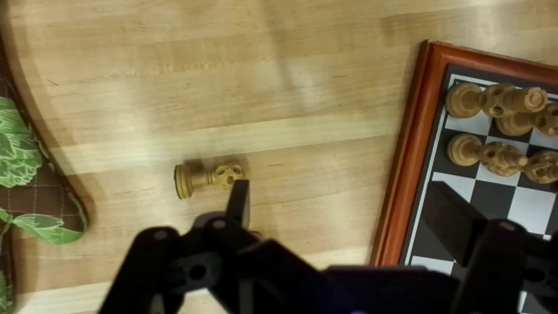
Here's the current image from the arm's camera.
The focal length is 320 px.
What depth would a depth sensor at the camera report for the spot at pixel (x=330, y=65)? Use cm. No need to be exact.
roughly 29cm
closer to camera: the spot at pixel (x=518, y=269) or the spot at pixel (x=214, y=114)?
the spot at pixel (x=518, y=269)
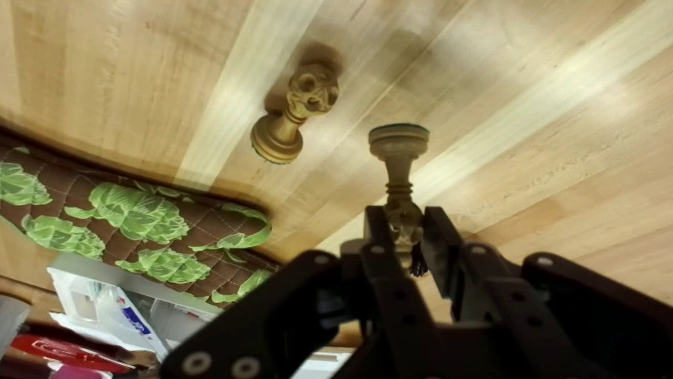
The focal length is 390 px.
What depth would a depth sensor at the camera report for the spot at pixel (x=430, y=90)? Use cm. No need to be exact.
roughly 19cm
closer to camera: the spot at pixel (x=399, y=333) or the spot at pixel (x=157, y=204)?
the spot at pixel (x=399, y=333)
